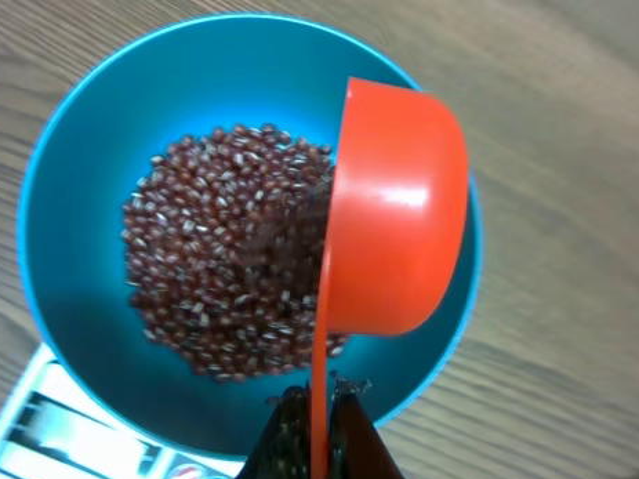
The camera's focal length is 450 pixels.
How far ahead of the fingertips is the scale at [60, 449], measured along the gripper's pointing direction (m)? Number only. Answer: 0.078
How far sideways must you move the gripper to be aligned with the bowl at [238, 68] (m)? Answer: left 0.041
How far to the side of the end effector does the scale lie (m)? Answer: left 0.127
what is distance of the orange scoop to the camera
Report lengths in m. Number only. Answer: 0.098
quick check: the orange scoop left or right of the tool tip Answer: right
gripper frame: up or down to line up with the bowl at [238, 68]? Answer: up
